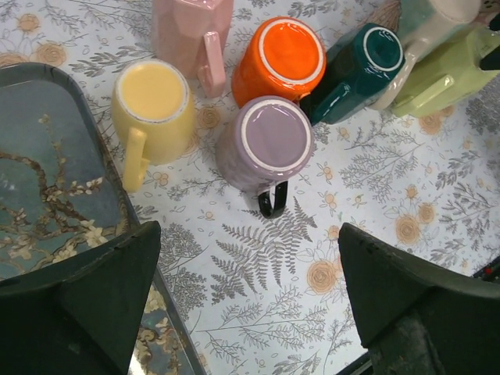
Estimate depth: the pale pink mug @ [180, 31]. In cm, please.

28.0 cm

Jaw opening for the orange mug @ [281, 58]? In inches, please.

3.6 in

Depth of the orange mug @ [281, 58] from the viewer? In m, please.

0.303 m

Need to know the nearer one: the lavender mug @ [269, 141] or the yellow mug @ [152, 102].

the yellow mug

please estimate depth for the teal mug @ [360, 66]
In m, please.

0.300 m

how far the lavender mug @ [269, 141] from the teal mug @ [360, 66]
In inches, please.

4.7 in

